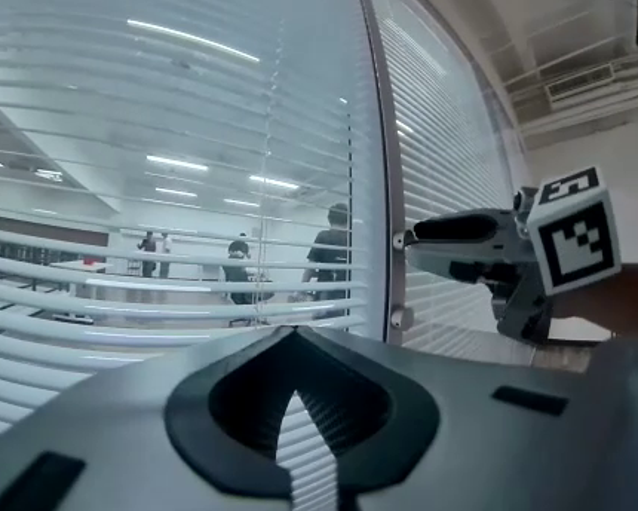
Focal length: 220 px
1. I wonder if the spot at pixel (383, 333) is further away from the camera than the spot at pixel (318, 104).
Yes.
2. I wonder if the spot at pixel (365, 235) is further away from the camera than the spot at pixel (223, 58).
Yes.
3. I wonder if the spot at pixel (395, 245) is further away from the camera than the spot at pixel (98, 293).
Yes.
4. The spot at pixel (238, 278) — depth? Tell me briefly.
Close to 19 cm.
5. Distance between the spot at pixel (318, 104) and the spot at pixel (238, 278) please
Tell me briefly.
roughly 22 cm
